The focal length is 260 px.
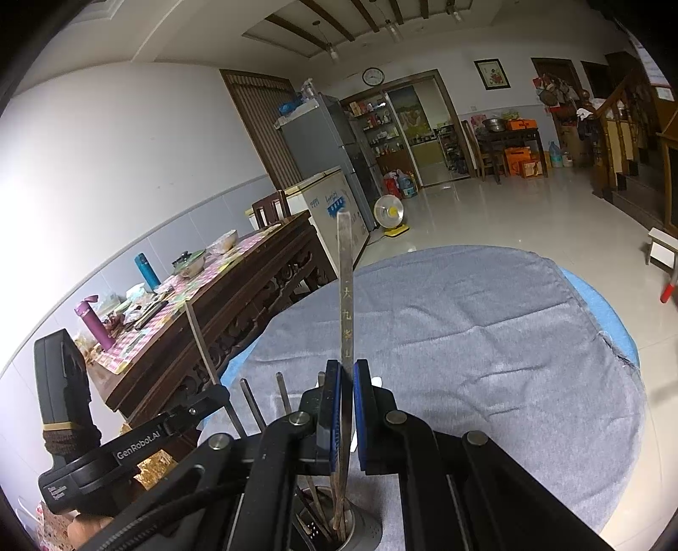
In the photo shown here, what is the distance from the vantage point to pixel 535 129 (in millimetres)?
2202

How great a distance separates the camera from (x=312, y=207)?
177.0 centimetres

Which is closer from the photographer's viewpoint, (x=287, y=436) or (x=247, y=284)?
(x=287, y=436)

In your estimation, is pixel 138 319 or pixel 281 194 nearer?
pixel 138 319

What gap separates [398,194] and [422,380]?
397.0 cm

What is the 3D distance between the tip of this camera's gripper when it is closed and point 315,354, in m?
0.415

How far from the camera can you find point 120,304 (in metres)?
0.998

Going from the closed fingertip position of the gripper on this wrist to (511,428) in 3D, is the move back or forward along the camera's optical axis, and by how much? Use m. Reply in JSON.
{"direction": "forward", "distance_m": 0.115}

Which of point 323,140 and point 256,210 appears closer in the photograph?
point 256,210

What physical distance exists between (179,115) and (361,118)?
3.203 metres

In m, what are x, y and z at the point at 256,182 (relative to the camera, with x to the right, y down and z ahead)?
(-0.819, -1.086, 2.163)

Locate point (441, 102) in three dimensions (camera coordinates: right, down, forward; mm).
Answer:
(1640, -3298, 3242)

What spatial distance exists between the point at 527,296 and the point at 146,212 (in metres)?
1.817

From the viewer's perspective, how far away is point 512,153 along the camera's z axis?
2739 mm

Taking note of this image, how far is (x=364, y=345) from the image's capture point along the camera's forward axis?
1.633ft

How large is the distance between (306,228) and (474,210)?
2.240 metres

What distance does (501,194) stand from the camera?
2.567 metres

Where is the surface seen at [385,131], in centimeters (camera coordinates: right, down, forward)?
(70.9, -286.3, 377.1)

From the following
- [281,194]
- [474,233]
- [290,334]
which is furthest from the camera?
[474,233]

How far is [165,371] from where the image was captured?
0.449 m

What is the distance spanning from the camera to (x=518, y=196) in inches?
91.90

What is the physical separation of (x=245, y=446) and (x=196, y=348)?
22.04 inches

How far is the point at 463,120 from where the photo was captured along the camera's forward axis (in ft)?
10.051

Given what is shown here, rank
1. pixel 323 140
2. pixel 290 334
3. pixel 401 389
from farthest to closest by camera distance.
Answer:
1. pixel 323 140
2. pixel 290 334
3. pixel 401 389

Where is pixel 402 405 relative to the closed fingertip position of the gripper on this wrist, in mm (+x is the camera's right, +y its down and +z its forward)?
(84, 121, 223)

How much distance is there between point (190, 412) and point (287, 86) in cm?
406.0

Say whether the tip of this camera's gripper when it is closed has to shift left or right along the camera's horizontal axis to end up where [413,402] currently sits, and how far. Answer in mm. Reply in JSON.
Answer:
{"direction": "right", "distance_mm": 100}
